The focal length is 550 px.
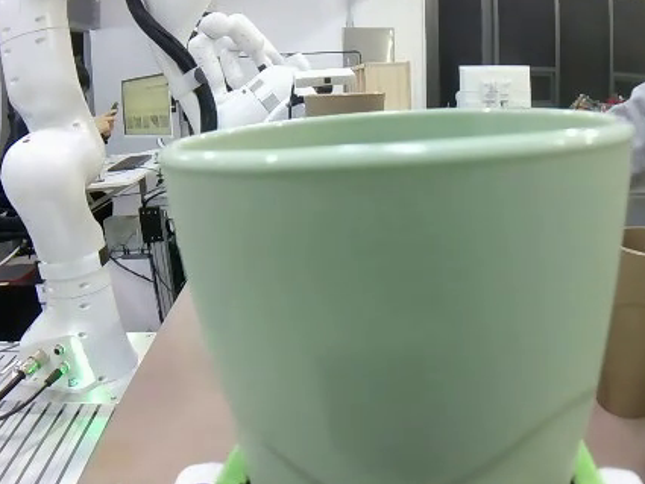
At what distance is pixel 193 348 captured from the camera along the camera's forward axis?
63.2cm

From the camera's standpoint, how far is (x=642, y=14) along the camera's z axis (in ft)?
17.08

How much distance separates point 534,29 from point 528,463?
6.29 meters

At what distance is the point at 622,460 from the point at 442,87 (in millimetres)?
5799

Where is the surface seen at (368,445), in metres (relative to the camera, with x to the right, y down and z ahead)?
(0.006, 0.027, 0.068)

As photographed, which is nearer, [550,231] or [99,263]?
[550,231]

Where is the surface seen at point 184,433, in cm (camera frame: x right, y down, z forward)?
(-13.0, 17.4, 47.0)

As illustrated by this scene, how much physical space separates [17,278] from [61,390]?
5.769 ft

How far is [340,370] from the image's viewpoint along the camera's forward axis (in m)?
0.06

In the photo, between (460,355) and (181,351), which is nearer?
(460,355)

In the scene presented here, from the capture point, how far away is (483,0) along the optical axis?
5373mm

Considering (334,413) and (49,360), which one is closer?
(334,413)

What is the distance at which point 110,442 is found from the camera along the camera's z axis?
1.508 feet

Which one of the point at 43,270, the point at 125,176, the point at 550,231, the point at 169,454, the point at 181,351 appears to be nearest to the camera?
the point at 550,231

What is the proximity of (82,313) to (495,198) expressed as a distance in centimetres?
83.6

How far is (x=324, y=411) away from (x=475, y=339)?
0.02m

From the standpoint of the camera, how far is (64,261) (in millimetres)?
756

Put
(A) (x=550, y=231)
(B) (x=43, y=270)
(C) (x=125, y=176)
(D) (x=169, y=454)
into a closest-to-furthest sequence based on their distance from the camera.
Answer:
(A) (x=550, y=231) < (D) (x=169, y=454) < (B) (x=43, y=270) < (C) (x=125, y=176)

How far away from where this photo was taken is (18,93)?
26.90 inches

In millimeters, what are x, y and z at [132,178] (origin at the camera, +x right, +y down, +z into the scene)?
(-889, -297, 2431)

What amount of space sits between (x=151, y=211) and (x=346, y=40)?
156.72 inches

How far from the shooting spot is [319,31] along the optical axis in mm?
5658

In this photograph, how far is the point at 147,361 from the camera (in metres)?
0.61
